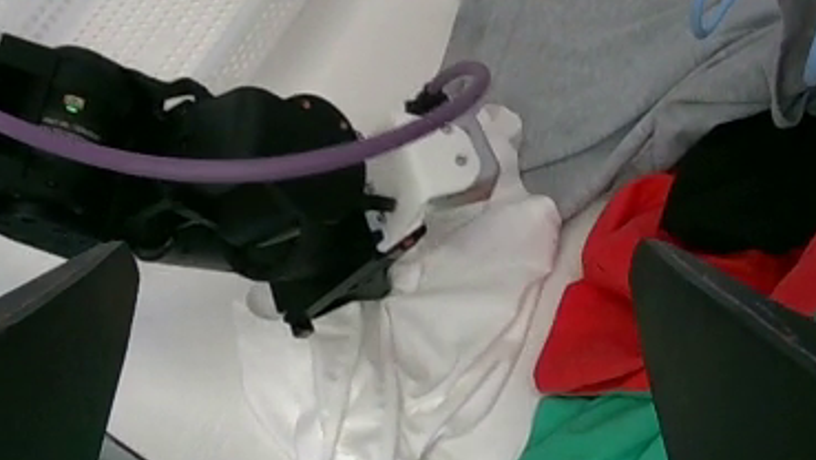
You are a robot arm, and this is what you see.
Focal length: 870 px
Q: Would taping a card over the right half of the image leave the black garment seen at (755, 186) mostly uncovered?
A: No
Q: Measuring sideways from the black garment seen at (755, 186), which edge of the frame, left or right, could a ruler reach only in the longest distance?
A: Left
